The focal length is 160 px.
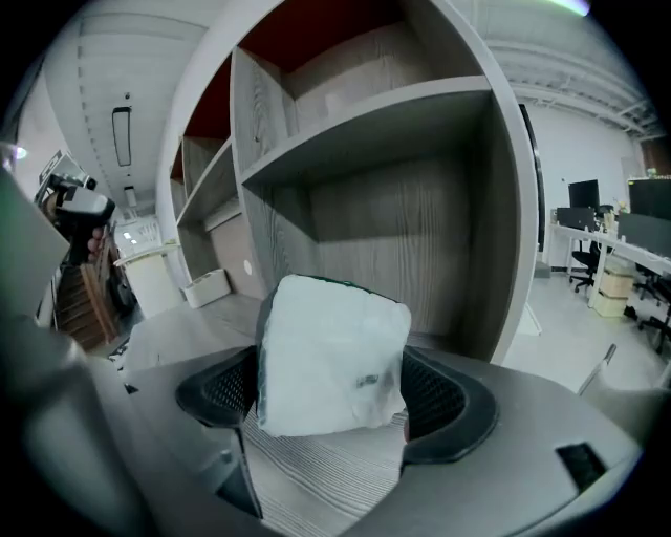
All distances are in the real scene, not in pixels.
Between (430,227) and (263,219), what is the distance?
222 millimetres

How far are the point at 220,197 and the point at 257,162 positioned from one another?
322 mm

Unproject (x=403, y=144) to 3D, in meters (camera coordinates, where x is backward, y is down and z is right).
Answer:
(-0.131, -0.128, 0.070)

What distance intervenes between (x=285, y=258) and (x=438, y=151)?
0.25m

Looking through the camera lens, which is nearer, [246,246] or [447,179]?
[447,179]

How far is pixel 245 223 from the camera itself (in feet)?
0.61

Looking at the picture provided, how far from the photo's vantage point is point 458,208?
16.2 centimetres

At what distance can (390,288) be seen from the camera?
247 millimetres

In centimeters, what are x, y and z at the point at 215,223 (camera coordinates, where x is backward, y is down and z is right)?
(-49.7, -16.6, -44.5)

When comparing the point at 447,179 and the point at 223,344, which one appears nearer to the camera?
the point at 447,179

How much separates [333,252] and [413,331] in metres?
0.20

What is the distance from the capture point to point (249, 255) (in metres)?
0.45

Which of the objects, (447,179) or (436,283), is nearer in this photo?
(447,179)

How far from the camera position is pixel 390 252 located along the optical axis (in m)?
0.23

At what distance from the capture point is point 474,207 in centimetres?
13.9

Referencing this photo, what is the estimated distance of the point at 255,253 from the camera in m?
0.19

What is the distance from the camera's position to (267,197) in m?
0.20

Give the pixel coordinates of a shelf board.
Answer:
(376, 114)
